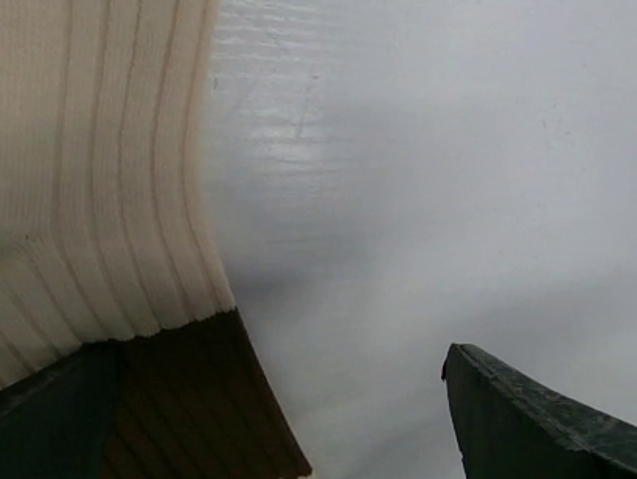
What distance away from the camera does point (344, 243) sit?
0.176 m

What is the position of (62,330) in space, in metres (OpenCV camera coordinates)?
(-0.057, 0.020, 0.132)

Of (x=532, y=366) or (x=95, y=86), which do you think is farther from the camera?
(x=532, y=366)

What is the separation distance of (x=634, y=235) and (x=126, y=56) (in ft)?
0.738

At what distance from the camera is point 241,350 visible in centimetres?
15.8

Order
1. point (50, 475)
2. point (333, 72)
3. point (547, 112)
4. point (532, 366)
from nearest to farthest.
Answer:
point (50, 475) → point (333, 72) → point (547, 112) → point (532, 366)

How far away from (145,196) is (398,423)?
14.4cm

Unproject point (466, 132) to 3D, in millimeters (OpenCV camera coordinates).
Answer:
(44, -31, 183)

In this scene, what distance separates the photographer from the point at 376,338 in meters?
0.201

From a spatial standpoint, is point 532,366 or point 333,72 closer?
point 333,72

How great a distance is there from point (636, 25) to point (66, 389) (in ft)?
0.660

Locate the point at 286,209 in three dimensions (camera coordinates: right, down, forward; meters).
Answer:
(-0.008, -0.008, 0.161)

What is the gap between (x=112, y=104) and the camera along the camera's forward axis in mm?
120

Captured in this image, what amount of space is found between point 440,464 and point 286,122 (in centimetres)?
17.8

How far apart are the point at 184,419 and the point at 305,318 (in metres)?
0.046

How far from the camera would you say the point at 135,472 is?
6.19 inches

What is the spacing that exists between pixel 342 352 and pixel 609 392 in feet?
0.645

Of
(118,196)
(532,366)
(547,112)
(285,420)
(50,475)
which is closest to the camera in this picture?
(50,475)

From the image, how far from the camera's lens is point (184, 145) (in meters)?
0.131

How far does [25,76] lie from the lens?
0.109 meters

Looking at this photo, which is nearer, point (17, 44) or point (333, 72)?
point (17, 44)

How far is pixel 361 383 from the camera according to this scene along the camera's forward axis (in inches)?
8.15

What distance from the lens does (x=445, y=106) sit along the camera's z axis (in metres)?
0.175
